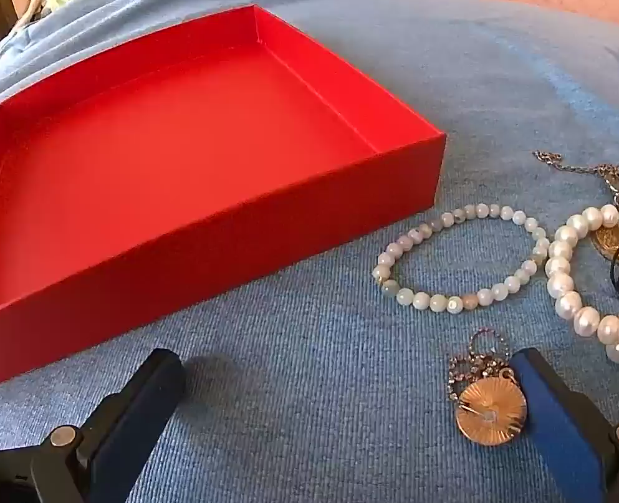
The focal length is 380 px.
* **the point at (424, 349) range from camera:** 0.113 metres
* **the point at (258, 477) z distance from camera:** 0.093 metres
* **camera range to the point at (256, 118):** 0.207 metres
